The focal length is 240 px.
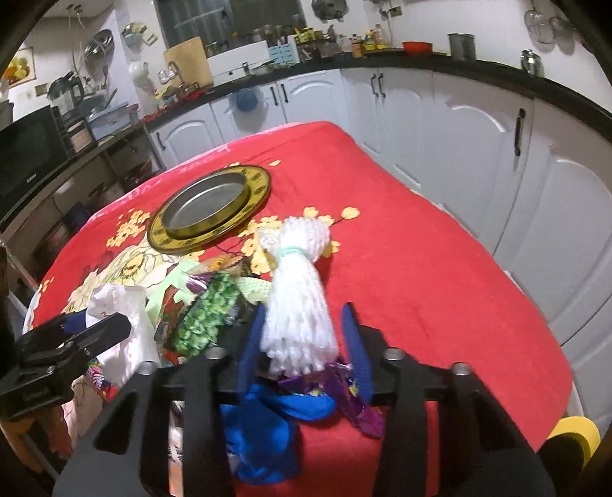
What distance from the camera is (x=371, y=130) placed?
3.783 feet

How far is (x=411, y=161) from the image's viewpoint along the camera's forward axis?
0.922 meters

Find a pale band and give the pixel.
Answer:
[293,251]

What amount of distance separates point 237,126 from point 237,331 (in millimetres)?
1447

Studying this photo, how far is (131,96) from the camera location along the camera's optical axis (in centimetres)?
103.5

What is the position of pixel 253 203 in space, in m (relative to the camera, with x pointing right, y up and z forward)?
(-0.062, 0.058, 0.277)

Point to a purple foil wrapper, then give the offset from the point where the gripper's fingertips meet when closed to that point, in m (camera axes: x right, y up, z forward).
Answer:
(355, 402), offset (0.025, -0.041, -0.029)

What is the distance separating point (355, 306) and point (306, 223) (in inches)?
2.84

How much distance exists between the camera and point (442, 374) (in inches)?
2.57

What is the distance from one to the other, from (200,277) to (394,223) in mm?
174

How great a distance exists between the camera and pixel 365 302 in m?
0.166

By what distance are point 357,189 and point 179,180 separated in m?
0.365

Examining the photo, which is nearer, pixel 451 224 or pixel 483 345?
pixel 483 345

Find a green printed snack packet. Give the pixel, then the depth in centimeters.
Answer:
(203,318), 10.9 centimeters

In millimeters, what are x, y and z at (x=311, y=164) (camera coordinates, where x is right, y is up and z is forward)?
(10, 125, 322)

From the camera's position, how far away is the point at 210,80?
1.375 m

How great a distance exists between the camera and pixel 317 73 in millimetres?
1126

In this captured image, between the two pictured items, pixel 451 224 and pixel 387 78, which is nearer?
pixel 451 224

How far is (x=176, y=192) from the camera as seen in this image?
1.162ft
